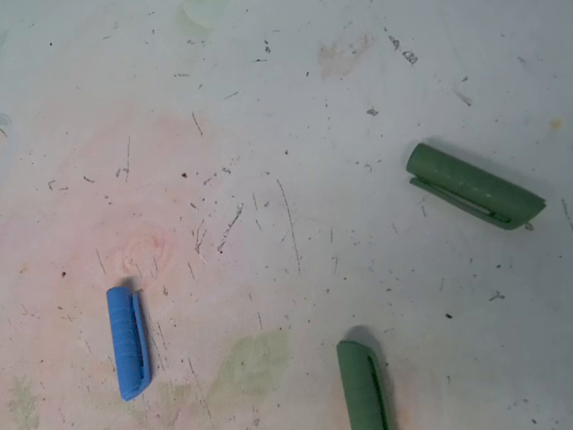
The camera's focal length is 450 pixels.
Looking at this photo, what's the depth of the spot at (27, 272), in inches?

The camera is 10.8 inches from the spot at (27, 272).

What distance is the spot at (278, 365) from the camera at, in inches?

Somewhere near 8.4 inches.

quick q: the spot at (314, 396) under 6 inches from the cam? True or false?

false

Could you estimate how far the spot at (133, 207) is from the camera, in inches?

About 10.7 inches.

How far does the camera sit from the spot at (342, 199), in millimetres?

The camera is 240 millimetres from the spot at (342, 199).

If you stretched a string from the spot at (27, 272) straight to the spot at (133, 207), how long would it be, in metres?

Looks like 0.084 metres.

